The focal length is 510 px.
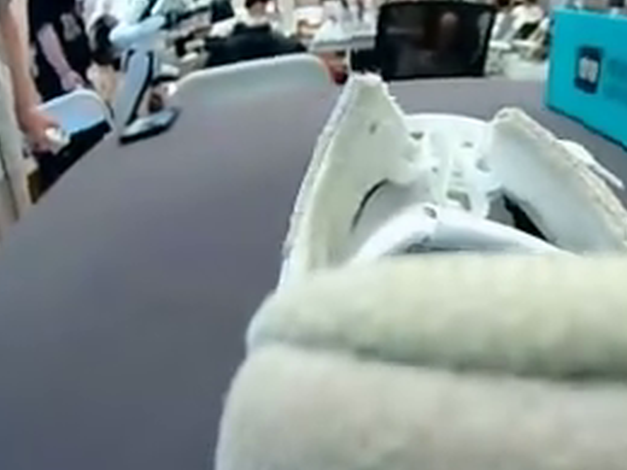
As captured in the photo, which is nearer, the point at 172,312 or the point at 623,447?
the point at 623,447

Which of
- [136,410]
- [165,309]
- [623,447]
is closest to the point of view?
[623,447]

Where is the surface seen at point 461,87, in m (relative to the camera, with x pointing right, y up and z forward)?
(0.208, 0.233, 0.744)

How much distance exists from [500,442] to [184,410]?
0.592 ft

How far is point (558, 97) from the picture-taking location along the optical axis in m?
0.582

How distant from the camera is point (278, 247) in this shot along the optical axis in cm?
31.4

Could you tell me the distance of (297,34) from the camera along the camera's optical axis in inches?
99.90

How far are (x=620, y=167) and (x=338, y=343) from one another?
1.454ft

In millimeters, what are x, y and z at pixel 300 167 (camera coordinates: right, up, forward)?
(-14, 59, 447)

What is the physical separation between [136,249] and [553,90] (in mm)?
519

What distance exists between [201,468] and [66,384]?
10.7 cm

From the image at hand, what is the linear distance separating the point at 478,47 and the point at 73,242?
1.867 meters

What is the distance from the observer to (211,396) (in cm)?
20.2

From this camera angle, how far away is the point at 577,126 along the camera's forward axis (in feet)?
1.732

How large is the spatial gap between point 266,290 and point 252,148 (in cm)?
29.5

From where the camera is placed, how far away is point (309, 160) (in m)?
0.465

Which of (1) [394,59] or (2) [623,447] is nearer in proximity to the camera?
(2) [623,447]

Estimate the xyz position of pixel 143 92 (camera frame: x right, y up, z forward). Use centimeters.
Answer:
(-115.1, 95.5, 311.1)

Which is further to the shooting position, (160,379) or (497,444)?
(160,379)

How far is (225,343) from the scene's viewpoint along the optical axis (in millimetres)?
234

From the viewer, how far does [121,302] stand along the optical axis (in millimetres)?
289

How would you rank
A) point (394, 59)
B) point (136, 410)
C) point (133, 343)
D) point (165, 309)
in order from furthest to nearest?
point (394, 59), point (165, 309), point (133, 343), point (136, 410)

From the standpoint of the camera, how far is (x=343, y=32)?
244.1 centimetres
